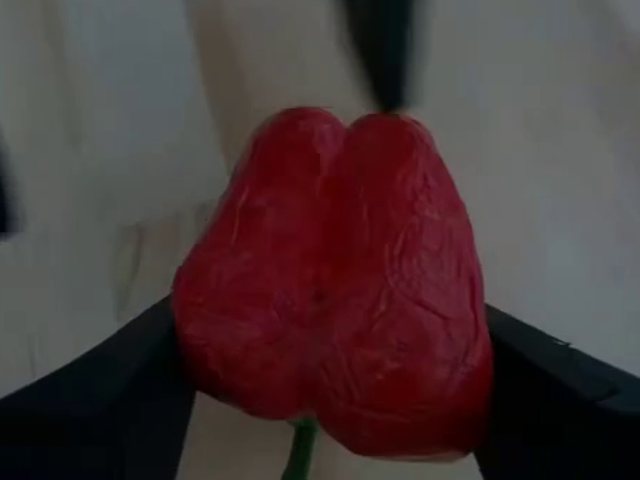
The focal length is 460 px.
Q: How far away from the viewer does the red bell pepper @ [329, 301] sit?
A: 7.6 cm.
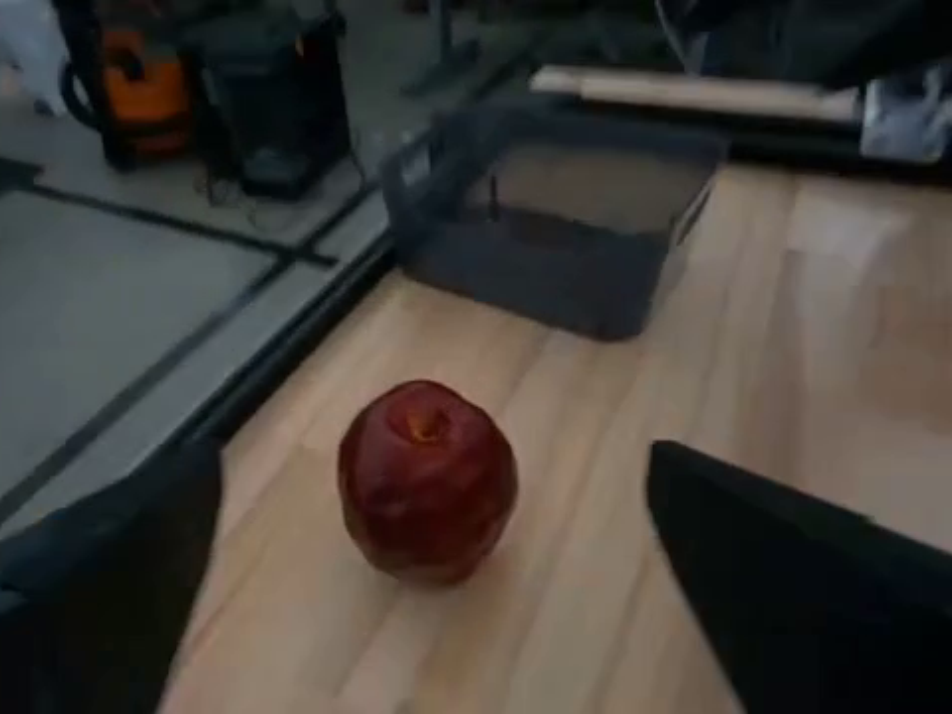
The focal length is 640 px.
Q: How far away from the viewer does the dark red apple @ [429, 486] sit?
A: 23.0 cm.
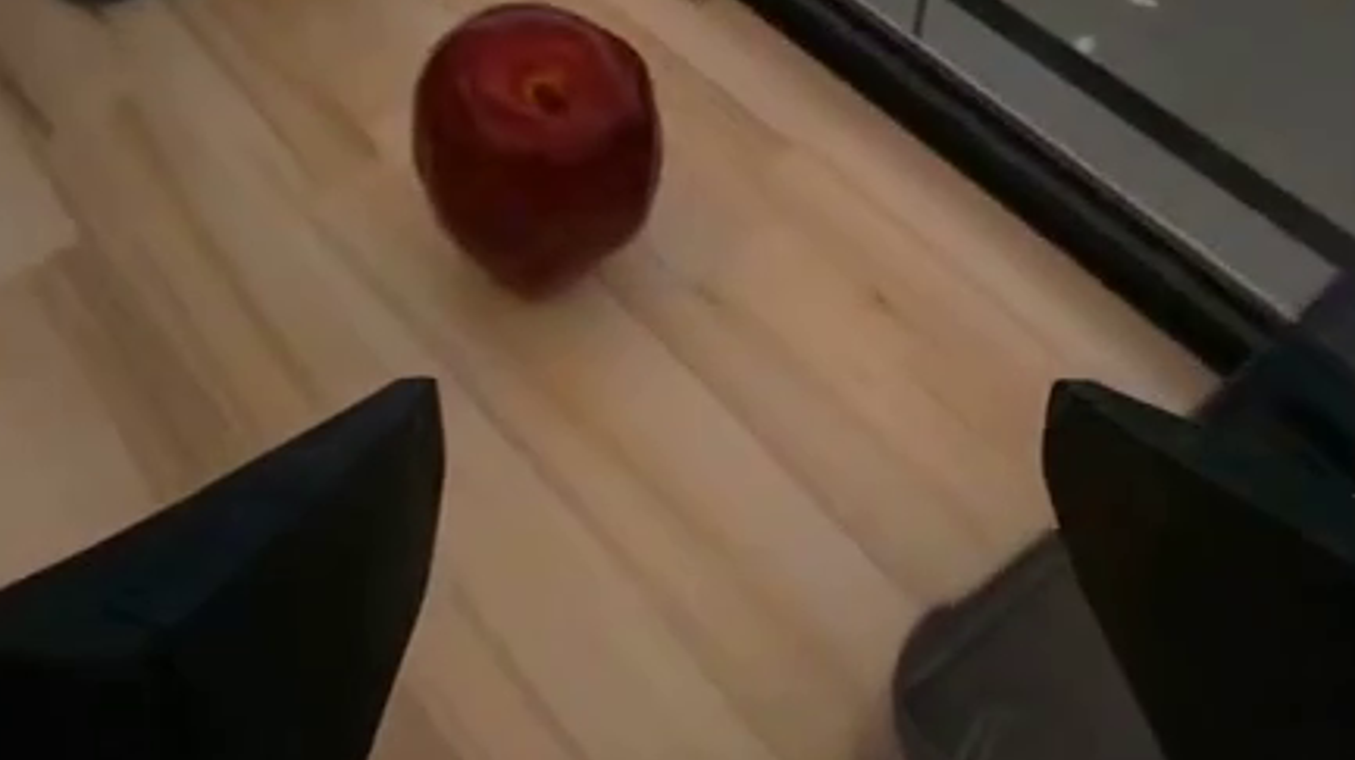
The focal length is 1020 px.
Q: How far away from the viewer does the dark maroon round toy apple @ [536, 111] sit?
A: 26.9 cm.
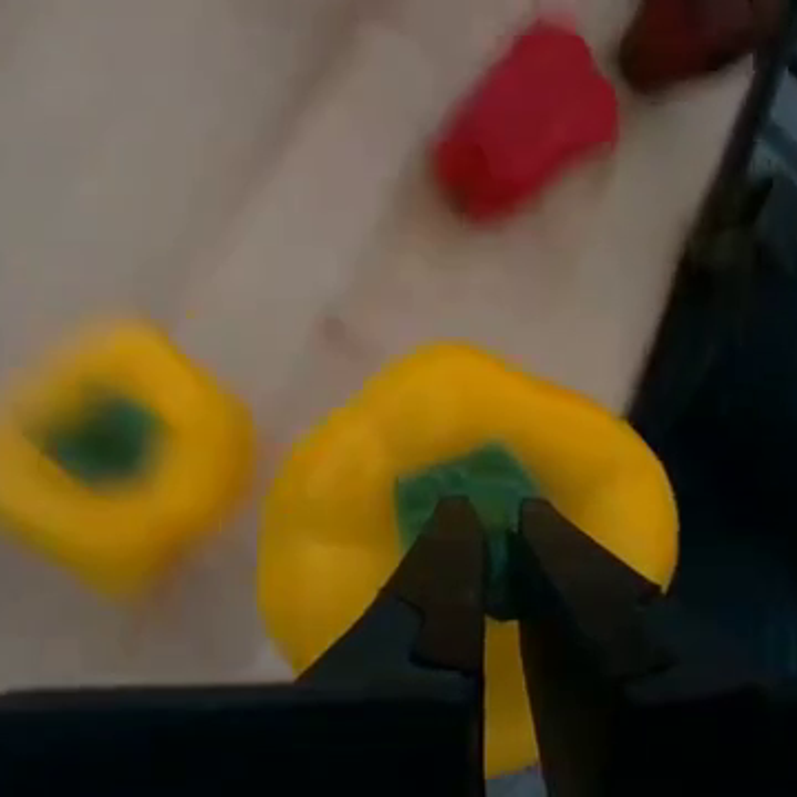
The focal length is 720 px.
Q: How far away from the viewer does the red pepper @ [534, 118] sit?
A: 28.9 cm.
